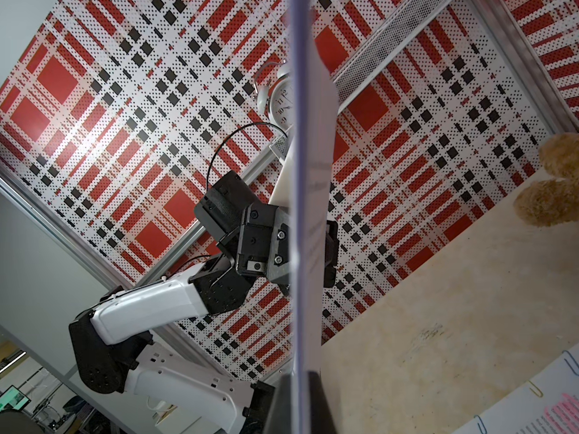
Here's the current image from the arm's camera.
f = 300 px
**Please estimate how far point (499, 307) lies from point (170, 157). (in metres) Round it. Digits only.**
0.72

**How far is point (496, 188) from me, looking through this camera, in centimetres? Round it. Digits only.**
70

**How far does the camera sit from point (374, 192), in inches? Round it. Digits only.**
28

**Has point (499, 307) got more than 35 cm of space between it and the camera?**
Yep

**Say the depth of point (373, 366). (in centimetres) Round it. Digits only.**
56

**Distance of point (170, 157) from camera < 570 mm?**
Nope

